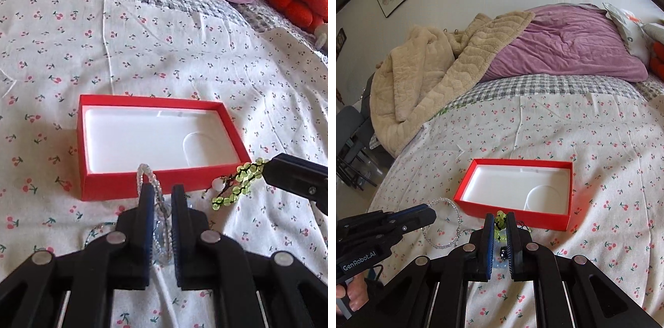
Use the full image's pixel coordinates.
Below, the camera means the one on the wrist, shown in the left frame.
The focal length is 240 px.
Give me the depth of the red box located at 125,185. Tell me briefly. Answer: Somewhere near 21.8 cm.
which one is more distant the spot at pixel 155,11 or the spot at pixel 22,109
Tell me briefly. Answer: the spot at pixel 155,11
Under 10 cm from the camera, the spot at pixel 193,148? Answer: no
Which is closer to the camera if you compare the spot at pixel 124,135 and the spot at pixel 141,79? Tell me briefly. Answer: The spot at pixel 124,135, by the look of it.
Estimate depth: the spot at pixel 179,105. Answer in a sentence. Answer: It's 27.9 cm away.
